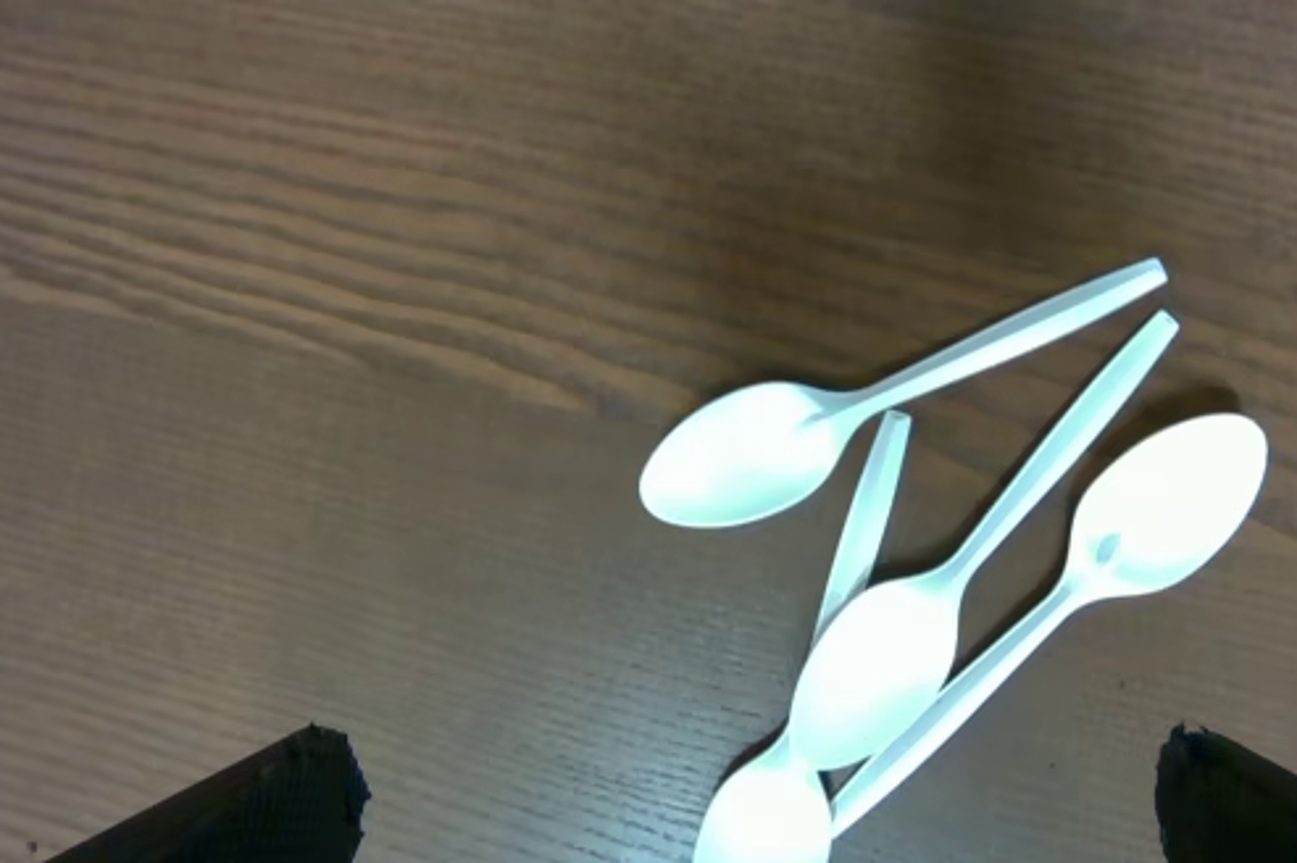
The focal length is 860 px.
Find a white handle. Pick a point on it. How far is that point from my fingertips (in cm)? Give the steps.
Where the fingertips would meet: pixel (736, 778), depth ≈ 9.5 cm
White handle: pixel (1072, 311), depth ≈ 25.3 cm
Ahead = object depth − fingertip depth = 25.3 − 9.5 = 15.8 cm
Right of the fingertips ≈ 9.8 cm
Down from the fingertips ≈ -8.2 cm
Distance = √(ahead² + right² + down²) = √(15.8² + 9.8² + (-8.2)²) = 20.3 cm
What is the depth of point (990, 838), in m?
0.249
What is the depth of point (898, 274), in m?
0.259
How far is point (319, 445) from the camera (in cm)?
27.0
